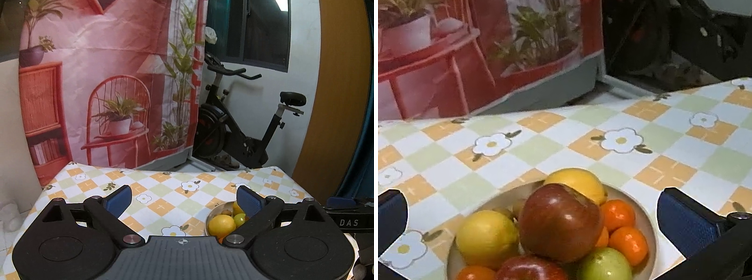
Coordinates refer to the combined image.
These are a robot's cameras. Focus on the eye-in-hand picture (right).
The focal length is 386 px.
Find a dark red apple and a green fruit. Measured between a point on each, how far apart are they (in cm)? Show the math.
Dark red apple: at (561, 222), depth ~ 26.9 cm
Green fruit: at (604, 271), depth ~ 27.2 cm
Difference across the image ~ 5.5 cm
Depth difference = 27.2 - 26.9 = 0.3 cm
Distance = sqrt(difference across the image**2 + depth difference**2) = sqrt(5.5**2 + 0.3**2) = 5.5 cm
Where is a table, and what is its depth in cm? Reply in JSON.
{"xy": [703, 153], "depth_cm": 43.4}
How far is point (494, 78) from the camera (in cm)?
121.3
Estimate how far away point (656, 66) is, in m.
1.443
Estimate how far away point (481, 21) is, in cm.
112.5
